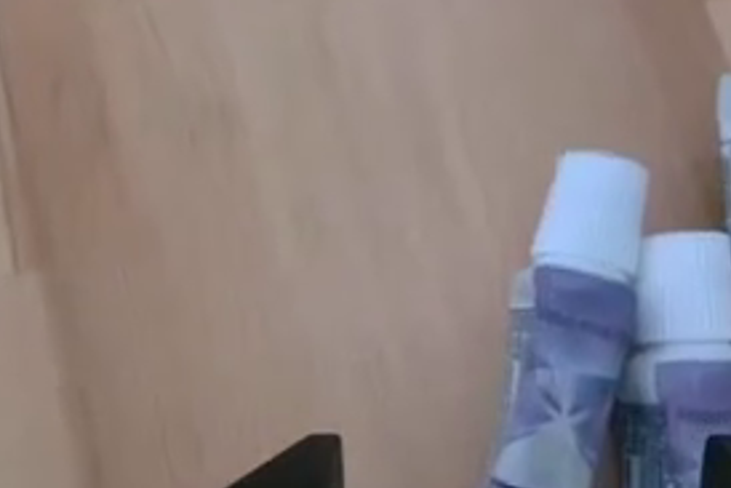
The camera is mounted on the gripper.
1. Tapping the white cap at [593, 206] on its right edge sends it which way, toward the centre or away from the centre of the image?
toward the centre
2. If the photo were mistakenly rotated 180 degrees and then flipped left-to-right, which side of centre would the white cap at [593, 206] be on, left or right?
right
